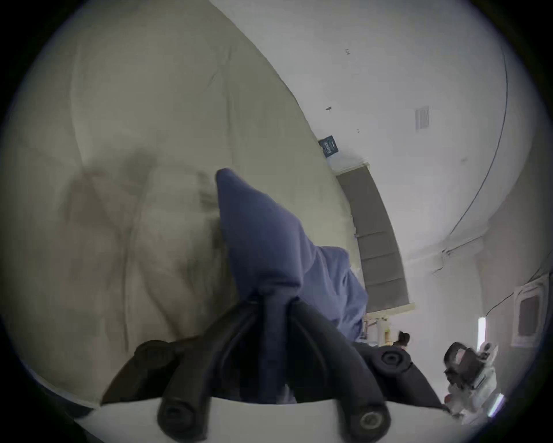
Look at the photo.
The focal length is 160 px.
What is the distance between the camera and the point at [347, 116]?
about 0.937 meters

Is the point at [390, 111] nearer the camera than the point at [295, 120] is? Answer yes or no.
no

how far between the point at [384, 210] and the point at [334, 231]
about 0.756 meters

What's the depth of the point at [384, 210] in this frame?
about 0.974 meters

